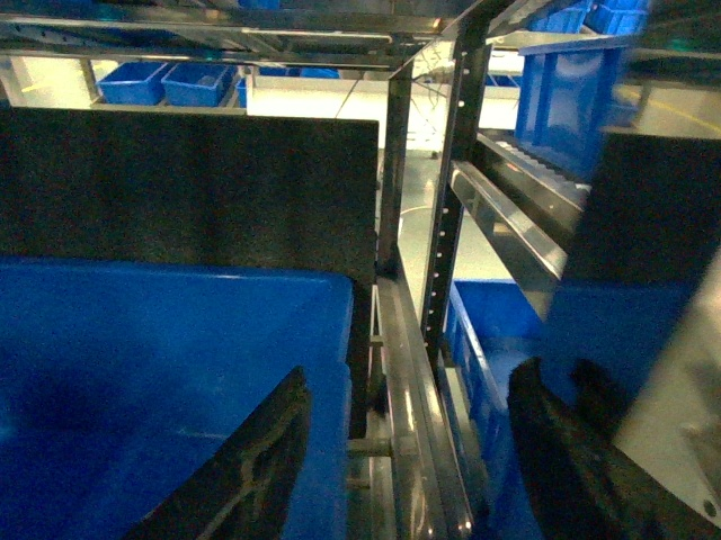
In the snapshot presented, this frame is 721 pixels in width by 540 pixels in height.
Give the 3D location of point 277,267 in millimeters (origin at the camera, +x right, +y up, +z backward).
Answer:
(-69, 9, -346)

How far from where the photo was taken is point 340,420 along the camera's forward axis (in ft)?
0.704

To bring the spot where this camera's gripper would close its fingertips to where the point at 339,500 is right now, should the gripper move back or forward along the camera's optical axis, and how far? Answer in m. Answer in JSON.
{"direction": "forward", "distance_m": 0.074}

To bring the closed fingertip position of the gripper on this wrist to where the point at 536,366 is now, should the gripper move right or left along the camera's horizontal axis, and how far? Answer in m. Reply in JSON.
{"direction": "right", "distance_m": 0.033}

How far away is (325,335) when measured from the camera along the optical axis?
0.914 feet

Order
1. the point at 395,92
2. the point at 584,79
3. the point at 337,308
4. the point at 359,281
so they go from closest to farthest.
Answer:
the point at 337,308, the point at 359,281, the point at 584,79, the point at 395,92

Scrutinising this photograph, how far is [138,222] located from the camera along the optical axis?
33.4cm

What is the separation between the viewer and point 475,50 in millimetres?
701

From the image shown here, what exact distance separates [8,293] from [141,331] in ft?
0.328

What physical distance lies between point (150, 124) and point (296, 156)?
0.103m

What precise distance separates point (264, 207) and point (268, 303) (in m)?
0.071

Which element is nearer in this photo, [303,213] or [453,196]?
[303,213]

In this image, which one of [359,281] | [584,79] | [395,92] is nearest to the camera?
[359,281]

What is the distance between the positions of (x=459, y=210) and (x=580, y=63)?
292mm

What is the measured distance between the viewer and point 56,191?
1.070ft

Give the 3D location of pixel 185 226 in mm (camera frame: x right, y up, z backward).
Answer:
(-136, 39, -335)

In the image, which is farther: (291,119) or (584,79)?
(584,79)

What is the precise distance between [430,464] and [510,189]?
393mm

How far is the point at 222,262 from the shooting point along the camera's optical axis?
0.345 meters

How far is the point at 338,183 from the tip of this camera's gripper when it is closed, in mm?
240

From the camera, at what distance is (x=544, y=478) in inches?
3.21

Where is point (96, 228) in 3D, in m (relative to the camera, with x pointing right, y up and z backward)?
(-0.204, 0.037, -0.336)

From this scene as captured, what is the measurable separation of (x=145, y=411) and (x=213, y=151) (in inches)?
9.16

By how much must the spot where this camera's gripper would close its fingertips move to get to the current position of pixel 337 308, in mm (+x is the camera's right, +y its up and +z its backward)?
(-29, 2, -202)

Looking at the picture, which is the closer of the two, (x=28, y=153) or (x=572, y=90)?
(x=28, y=153)

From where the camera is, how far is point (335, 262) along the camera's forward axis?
34.3 centimetres

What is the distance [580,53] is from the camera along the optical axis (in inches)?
24.96
